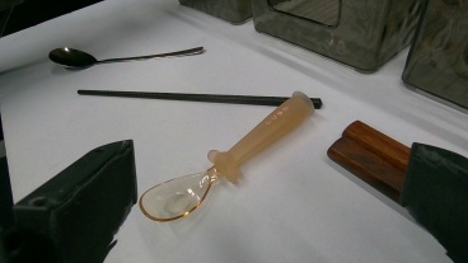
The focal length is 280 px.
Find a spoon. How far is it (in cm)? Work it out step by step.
Position in the image: (169, 201)
Edges: (146, 216), (312, 106)
Size in pixels = sqrt((312 - 146)**2 + (216 - 106)**2) = 199 px
True size ~ 12.8 cm
Distance from the camera = focal length * true size / size in pixels = 280 * 12.8 / 199 = 18.0 cm
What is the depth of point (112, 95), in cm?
26.9
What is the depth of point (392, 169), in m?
0.15
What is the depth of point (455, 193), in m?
0.07
